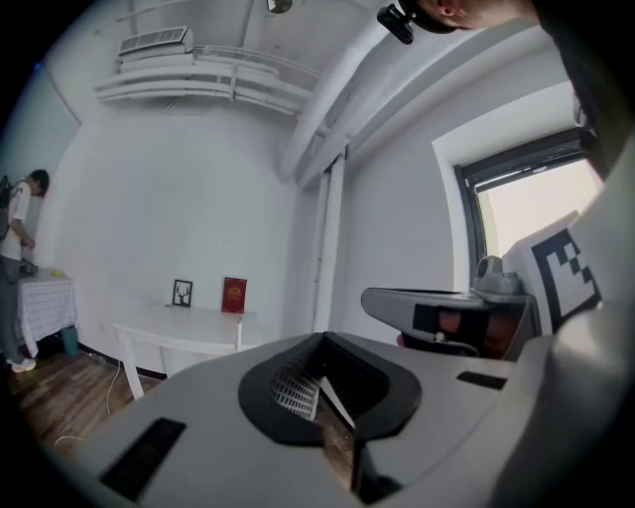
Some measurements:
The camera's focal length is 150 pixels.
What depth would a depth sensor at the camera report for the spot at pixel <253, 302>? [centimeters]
114.5
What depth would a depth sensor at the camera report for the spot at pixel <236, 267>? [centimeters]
111.7
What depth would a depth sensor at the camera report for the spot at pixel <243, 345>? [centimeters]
58.3
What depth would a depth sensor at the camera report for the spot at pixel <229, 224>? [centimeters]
111.5
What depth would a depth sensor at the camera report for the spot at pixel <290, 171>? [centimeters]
116.7
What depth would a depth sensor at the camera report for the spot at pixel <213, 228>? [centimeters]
105.8
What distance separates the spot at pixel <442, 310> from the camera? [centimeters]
7.7
